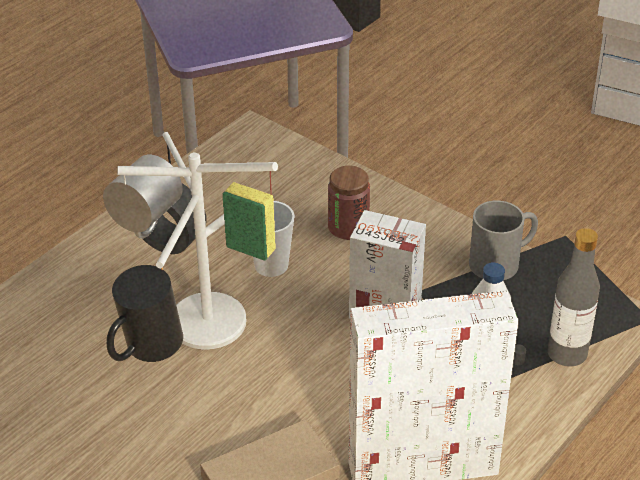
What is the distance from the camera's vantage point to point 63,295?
212.1 centimetres

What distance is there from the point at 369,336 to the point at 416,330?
0.06 metres

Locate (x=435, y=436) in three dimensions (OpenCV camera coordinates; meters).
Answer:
(0.151, 0.257, 1.776)

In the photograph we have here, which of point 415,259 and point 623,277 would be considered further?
point 623,277

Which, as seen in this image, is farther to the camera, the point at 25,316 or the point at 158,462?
the point at 25,316

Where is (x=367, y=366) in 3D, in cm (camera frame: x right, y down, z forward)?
(5.8, 15.5, 166.7)

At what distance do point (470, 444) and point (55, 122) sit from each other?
2153mm

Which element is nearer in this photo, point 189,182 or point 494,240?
point 189,182

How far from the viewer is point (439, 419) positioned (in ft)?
5.76

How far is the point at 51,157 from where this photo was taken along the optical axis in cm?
354.3

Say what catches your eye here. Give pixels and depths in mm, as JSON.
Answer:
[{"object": "mug", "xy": [142, 197], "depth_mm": 1874}, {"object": "jar", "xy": [347, 199], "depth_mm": 2153}]

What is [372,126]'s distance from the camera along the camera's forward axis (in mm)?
3637

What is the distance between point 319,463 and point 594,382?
437 millimetres

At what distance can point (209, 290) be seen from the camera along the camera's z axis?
79.58 inches

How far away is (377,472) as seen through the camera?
180.7 centimetres

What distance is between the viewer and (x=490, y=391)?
1734 mm

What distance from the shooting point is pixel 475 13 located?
4056mm

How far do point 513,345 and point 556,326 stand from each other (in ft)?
0.99
